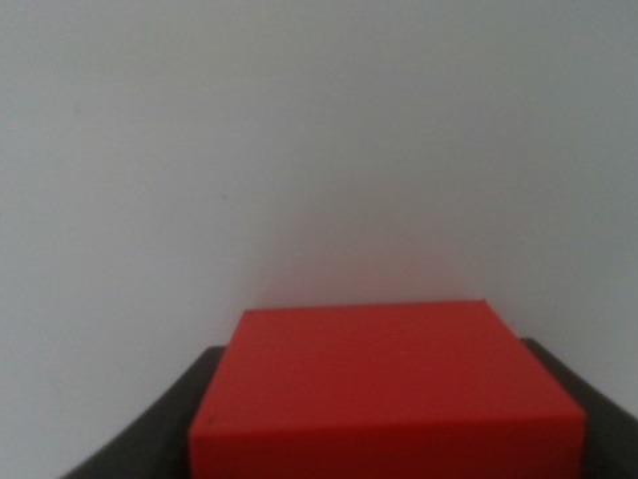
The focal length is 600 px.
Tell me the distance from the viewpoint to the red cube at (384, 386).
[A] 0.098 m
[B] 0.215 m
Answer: [A]
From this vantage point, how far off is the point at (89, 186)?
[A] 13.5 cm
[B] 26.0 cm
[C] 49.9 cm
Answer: [A]
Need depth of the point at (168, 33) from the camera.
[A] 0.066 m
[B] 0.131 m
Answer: [B]
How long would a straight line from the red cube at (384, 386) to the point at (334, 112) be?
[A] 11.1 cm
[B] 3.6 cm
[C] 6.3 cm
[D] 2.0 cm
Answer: [C]
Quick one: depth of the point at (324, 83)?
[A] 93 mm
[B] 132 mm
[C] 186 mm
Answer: [B]
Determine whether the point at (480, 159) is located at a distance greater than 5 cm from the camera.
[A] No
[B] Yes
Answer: [B]
